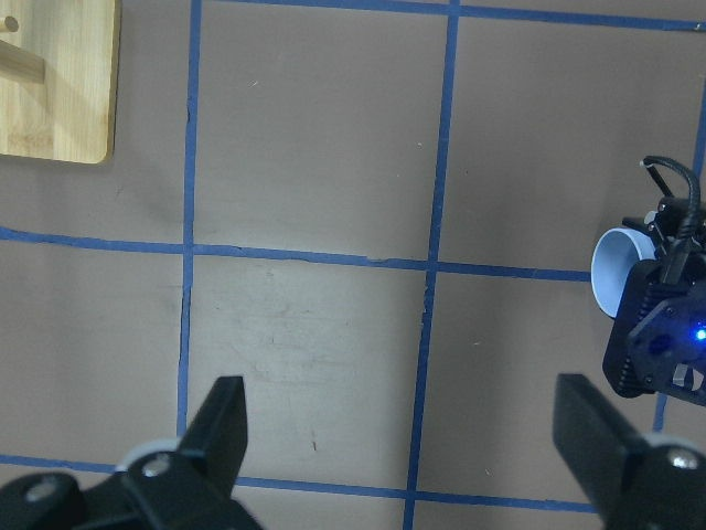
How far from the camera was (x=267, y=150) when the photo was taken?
491 millimetres

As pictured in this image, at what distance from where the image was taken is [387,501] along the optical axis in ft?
1.72

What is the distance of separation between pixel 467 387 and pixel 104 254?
37.9 cm

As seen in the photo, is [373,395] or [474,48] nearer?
[474,48]

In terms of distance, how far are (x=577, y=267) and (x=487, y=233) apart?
0.306 feet

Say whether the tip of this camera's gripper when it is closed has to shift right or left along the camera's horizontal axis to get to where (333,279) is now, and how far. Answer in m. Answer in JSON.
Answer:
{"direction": "left", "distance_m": 0.039}

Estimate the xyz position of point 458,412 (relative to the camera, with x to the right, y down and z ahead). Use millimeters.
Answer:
(96, 148, 513)

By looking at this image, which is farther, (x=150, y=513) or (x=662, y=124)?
(x=662, y=124)

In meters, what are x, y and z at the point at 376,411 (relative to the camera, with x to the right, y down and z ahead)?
(0.015, 0.148, 0.515)

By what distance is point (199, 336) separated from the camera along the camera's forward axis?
0.51 metres

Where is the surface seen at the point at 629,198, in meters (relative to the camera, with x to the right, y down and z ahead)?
(0.253, -0.061, 0.487)

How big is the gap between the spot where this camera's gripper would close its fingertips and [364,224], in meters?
0.34

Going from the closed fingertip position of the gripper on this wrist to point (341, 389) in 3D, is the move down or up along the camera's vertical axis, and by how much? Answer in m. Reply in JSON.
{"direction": "down", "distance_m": 0.087}

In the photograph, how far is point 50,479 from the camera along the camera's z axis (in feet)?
0.31

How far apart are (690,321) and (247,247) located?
0.37 meters

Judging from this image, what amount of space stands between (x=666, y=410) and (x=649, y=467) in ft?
1.60

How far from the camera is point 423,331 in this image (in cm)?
50.5

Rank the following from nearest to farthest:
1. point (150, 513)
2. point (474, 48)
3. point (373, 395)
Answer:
1. point (150, 513)
2. point (474, 48)
3. point (373, 395)

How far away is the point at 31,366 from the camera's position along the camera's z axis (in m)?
0.52

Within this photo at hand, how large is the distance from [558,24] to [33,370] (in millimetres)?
609

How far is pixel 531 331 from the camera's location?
50.3cm

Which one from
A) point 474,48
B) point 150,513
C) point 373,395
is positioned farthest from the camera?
point 373,395

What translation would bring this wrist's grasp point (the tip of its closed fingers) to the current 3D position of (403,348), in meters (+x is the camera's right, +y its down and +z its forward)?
(0.029, 0.045, 0.348)

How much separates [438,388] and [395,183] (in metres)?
0.20

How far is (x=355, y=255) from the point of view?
1.638 feet

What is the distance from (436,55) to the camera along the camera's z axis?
0.48 metres
